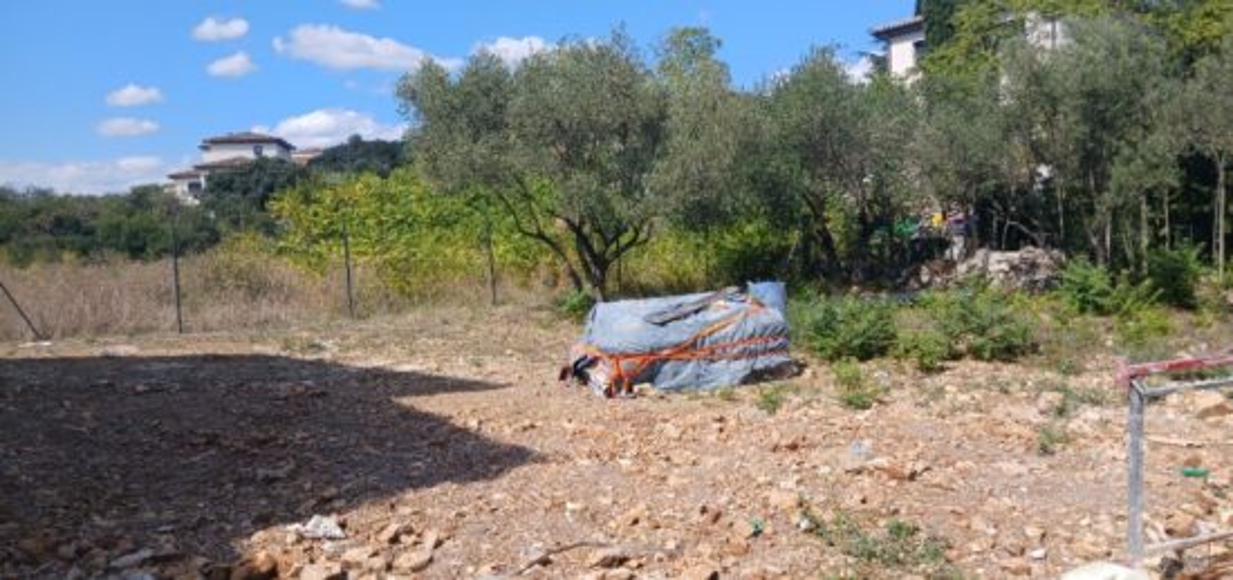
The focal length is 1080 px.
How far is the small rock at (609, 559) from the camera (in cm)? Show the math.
Edges: (590, 558), (631, 558)
Real span ≈ 18.4 cm
Span in pixels = 631 − 590 = 41 px
Distance = focal length × real span ÷ span in pixels = 1080 × 18.4 ÷ 41 = 484.7 cm
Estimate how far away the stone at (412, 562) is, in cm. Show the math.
Edges: (392, 564), (432, 558)
Real span ≈ 18.7 cm
Span in pixels = √((432 − 392)² + (564 − 558)²) = 40 px
Distance = focal length × real span ÷ span in pixels = 1080 × 18.7 ÷ 40 = 504.9 cm
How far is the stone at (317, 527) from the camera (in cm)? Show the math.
Edges: (288, 527), (343, 527)
Real span ≈ 26.9 cm
Span in pixels = 343 − 288 = 55 px
Distance = focal length × real span ÷ span in pixels = 1080 × 26.9 ÷ 55 = 528.2 cm
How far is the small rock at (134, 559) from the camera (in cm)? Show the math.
Edges: (110, 566), (154, 552)
Real span ≈ 20.8 cm
Span in pixels = √((154 − 110)² + (566 − 552)²) = 46 px
Distance = focal length × real span ÷ span in pixels = 1080 × 20.8 ÷ 46 = 488.3 cm
